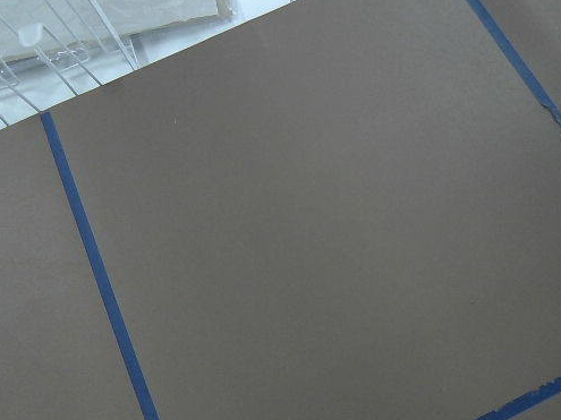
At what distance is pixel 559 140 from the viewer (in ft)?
1.424

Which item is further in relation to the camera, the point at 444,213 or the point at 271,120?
the point at 271,120

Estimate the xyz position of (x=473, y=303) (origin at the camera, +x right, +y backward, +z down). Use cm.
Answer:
(14.9, -39.8, 7.3)

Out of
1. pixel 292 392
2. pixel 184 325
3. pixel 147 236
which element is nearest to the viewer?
pixel 292 392

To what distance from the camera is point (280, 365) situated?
399 mm

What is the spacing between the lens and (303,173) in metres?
0.450

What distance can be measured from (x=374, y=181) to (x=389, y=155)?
2.7cm

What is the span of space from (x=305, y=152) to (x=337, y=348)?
16.8 cm

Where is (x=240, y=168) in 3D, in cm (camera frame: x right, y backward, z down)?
(-3.4, -45.8, -3.6)

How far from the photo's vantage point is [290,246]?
43.0cm

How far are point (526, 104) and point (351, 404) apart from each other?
0.955ft

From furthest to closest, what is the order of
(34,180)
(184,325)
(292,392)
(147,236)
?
(34,180), (147,236), (184,325), (292,392)

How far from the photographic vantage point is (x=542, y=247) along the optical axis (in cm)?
40.6

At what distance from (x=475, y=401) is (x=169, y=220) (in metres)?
0.281

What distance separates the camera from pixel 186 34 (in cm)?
60.9

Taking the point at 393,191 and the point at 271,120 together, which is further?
the point at 271,120

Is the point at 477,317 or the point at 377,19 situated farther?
the point at 377,19

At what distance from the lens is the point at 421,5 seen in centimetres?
49.3

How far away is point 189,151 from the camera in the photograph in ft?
1.539

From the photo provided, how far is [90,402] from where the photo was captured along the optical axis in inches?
15.99

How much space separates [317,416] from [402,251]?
0.143 meters

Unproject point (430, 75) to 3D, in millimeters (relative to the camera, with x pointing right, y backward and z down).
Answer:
(133, -468, -119)

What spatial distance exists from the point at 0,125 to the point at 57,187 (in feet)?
0.393
